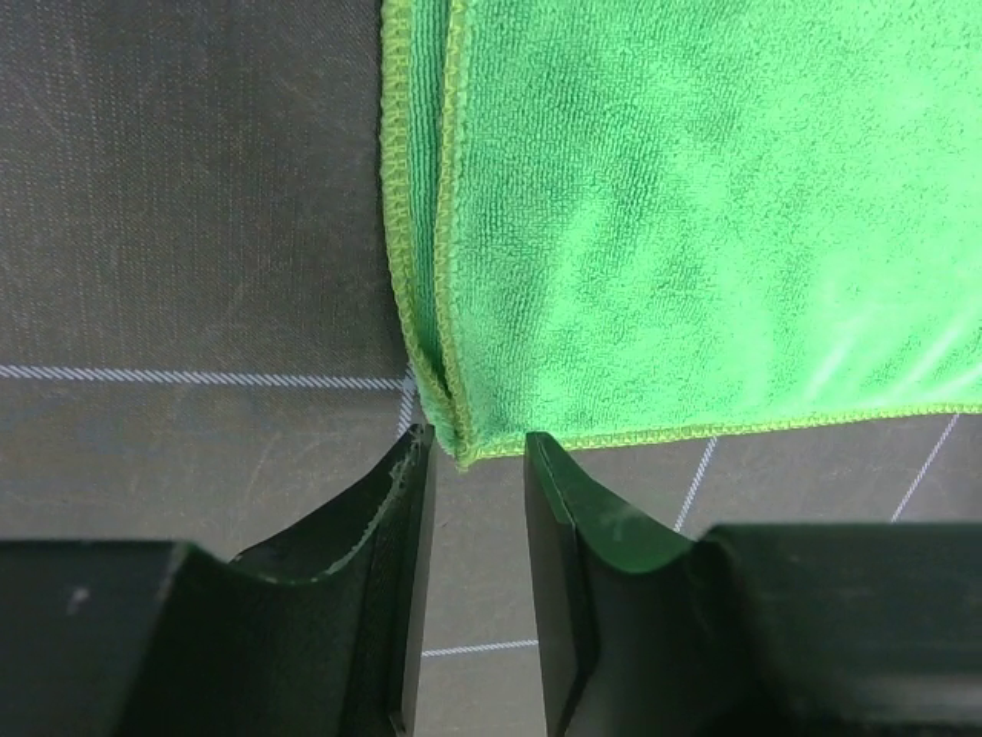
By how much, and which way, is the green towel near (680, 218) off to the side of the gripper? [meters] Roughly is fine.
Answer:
0.05 meters to the right.
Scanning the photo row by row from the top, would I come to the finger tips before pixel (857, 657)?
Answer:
Yes.
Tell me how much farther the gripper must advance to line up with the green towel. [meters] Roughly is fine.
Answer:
0.05 meters.
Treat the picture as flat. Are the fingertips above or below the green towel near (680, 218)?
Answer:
Below.
